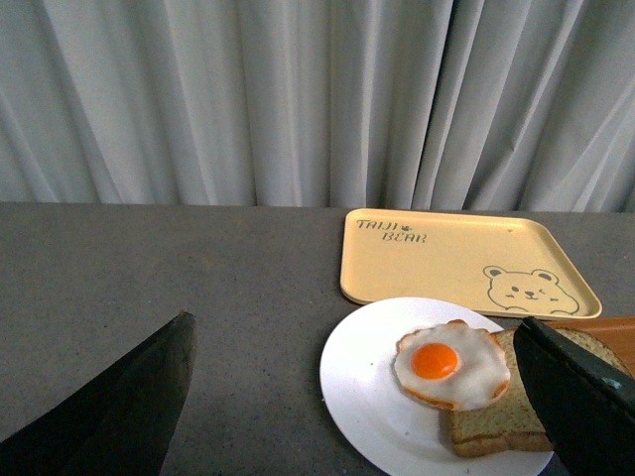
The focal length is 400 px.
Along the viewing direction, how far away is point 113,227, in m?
about 0.65 metres
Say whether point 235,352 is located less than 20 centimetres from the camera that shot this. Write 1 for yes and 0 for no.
0
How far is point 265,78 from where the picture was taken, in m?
about 0.56 metres
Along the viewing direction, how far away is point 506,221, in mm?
about 648 millimetres
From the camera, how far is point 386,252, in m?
about 0.58 metres
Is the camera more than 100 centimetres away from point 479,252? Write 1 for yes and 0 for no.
0
